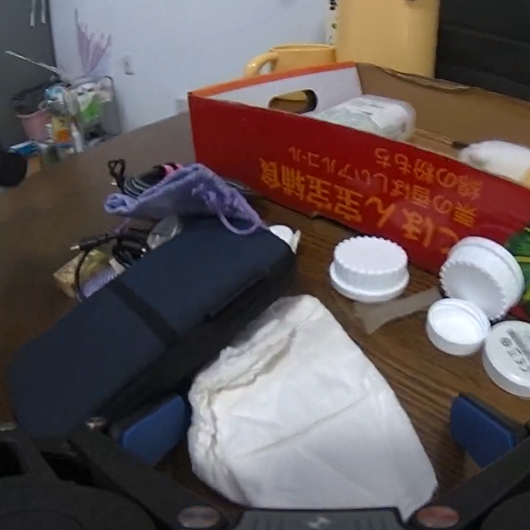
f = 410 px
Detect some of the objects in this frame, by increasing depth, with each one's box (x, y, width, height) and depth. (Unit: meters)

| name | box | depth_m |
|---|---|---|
| white cloth pouch | [188, 296, 248, 223] | 0.121 |
| dark blue case | [7, 218, 289, 219] | 0.139 |
| purple pouch | [105, 164, 159, 71] | 0.172 |
| white plastic cap | [448, 236, 77, 67] | 0.176 |
| white plastic cap | [440, 245, 83, 75] | 0.177 |
| white plastic cap | [426, 299, 65, 57] | 0.180 |
| white plastic cap | [329, 237, 81, 66] | 0.198 |
| yellow mug | [244, 43, 92, 34] | 0.491 |

